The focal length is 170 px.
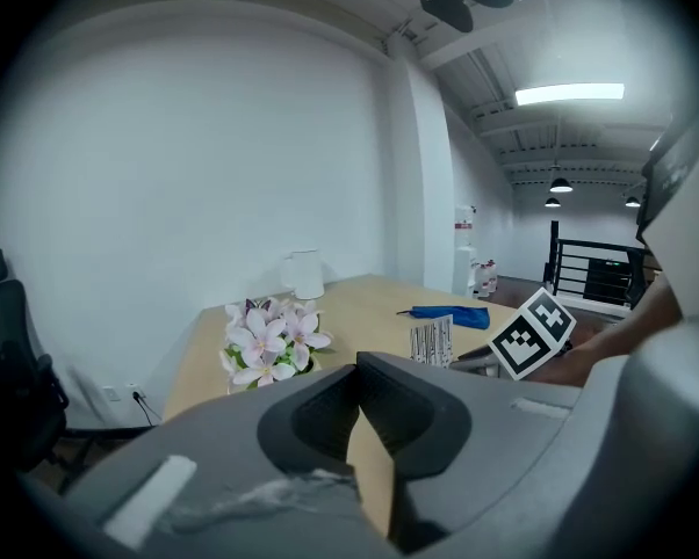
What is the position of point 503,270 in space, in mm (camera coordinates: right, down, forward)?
(3834, -166, 3529)

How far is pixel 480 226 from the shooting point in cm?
232.7

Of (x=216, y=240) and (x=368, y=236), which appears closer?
(x=216, y=240)

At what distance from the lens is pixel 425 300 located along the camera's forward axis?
678 millimetres

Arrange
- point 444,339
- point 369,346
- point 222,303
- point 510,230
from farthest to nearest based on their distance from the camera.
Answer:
point 510,230 → point 222,303 → point 369,346 → point 444,339

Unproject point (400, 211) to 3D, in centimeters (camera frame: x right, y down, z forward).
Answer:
(37.5, -50.2, 121.1)

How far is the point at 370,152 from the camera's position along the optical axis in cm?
102.0

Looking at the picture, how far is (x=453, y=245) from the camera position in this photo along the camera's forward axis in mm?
1363

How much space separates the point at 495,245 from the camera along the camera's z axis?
291.8 centimetres

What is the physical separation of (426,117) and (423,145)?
29.9 centimetres

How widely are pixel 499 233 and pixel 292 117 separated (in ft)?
14.22

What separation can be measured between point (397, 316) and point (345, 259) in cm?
58.3

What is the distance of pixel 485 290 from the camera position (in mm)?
2308

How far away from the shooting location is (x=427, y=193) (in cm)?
105.7

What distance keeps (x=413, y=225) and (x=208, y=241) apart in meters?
1.22

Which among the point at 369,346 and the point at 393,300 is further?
the point at 393,300

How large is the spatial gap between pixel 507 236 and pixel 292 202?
521.6 cm

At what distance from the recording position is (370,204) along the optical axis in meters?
1.10

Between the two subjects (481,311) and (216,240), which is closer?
(481,311)

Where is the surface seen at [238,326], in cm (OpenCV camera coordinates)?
(-15.5, 6.8, 22.1)

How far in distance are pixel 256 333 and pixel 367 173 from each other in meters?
1.17

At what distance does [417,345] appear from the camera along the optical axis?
10.25 inches

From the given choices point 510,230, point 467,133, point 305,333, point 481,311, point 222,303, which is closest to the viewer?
point 305,333
